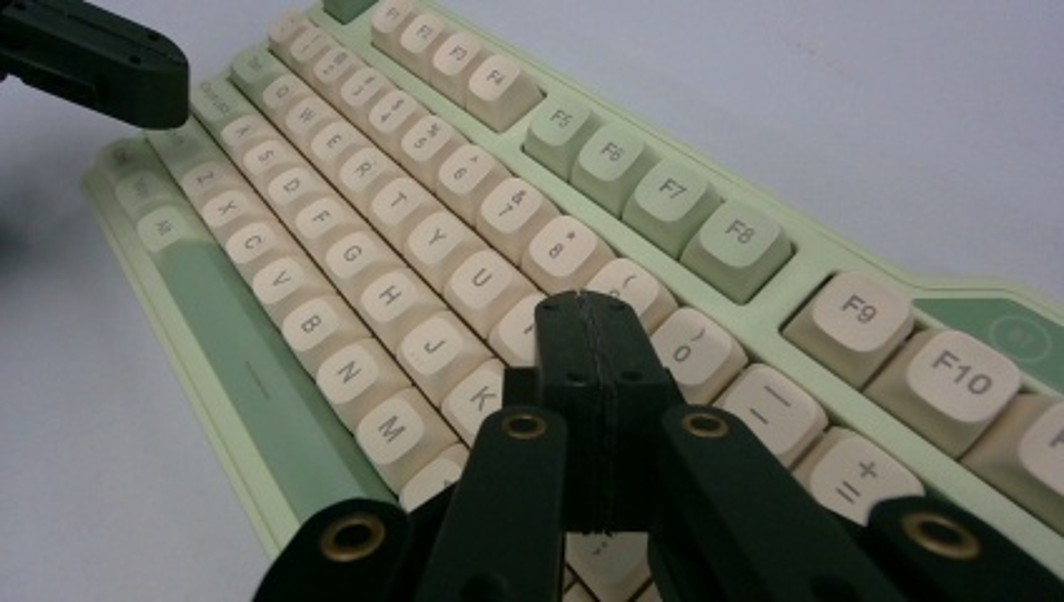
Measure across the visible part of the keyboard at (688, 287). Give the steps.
Actual span ~ 23.6 cm
Opposite edges: (126, 271), (1039, 297)
Apparent span = sqrt((1039 - 126)**2 + (297 - 271)**2) = 913 px
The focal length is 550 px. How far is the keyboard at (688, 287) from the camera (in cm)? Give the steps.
Distance from the camera = focal length * actual span / apparent span = 550 * 23.6 / 913 = 14.2 cm
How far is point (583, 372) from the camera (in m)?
0.078
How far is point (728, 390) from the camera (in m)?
0.107
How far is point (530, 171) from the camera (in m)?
0.151
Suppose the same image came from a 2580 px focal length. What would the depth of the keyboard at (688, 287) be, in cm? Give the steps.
Distance from the camera = focal length * actual span / apparent span = 2580 * 23.6 / 913 = 66.7 cm
